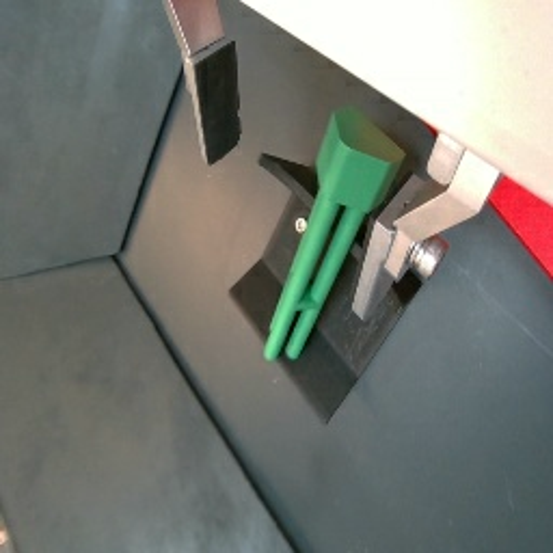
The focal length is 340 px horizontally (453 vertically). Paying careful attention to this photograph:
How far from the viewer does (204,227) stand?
0.363m

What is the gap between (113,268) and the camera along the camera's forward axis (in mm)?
437

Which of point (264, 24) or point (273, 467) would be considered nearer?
point (264, 24)

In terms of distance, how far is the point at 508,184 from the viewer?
0.181 m

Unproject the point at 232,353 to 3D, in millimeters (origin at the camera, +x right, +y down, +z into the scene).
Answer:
(-40, 61, 357)

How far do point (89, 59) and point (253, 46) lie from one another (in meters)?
0.172

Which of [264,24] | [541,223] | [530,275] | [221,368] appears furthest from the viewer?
[221,368]

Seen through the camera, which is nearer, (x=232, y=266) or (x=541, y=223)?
(x=541, y=223)

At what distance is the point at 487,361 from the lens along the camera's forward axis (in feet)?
0.773

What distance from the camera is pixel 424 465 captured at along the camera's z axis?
0.864ft

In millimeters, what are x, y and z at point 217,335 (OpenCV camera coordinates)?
(-58, 48, 366)

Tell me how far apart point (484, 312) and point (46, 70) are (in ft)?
1.419

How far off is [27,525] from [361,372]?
1.146 ft

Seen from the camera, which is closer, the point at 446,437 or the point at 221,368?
the point at 446,437

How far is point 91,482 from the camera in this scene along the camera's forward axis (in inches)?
13.70

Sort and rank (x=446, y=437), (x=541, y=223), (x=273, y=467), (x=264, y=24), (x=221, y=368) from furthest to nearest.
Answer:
1. (x=221, y=368)
2. (x=273, y=467)
3. (x=264, y=24)
4. (x=446, y=437)
5. (x=541, y=223)

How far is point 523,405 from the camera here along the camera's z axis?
22.6 centimetres

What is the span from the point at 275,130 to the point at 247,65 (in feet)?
0.187

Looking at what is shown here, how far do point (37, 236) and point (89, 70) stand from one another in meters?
0.175

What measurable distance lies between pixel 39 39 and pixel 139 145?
114 millimetres

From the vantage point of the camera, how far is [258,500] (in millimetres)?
338

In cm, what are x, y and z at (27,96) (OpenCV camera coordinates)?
(-25.5, -14.2, 35.1)

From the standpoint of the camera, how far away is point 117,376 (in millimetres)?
387
